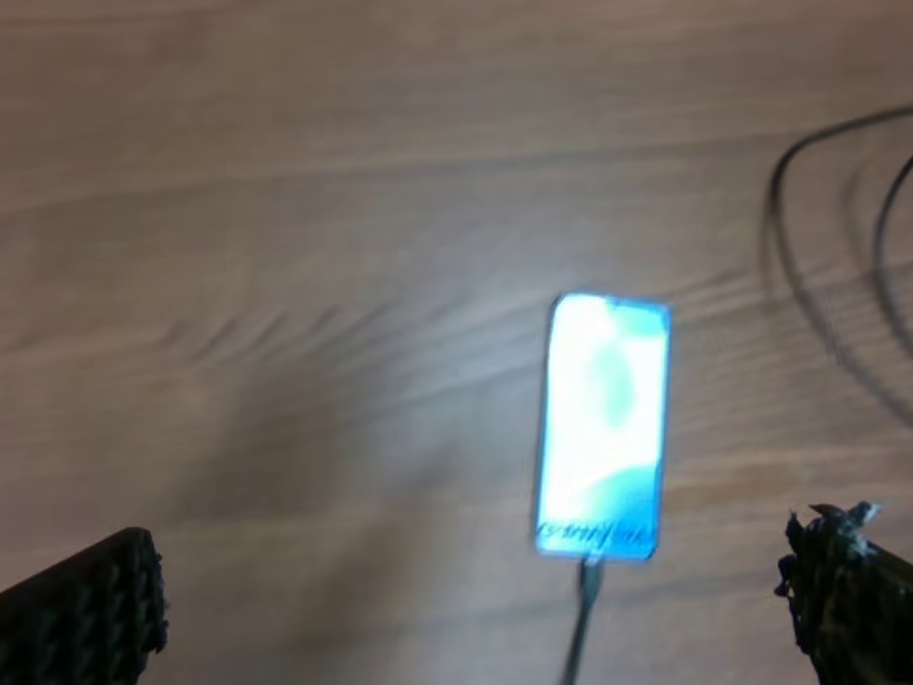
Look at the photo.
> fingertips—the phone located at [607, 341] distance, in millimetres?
That's about 311 mm.
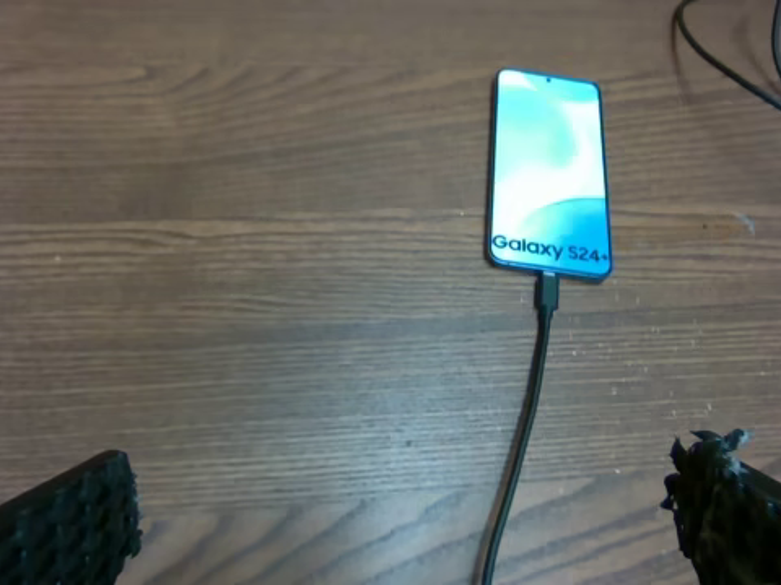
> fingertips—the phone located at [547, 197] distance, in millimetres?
That's about 271 mm.
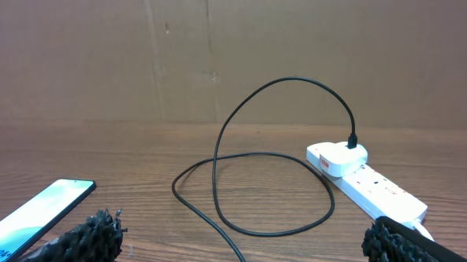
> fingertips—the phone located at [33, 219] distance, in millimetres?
That's about 400 mm.
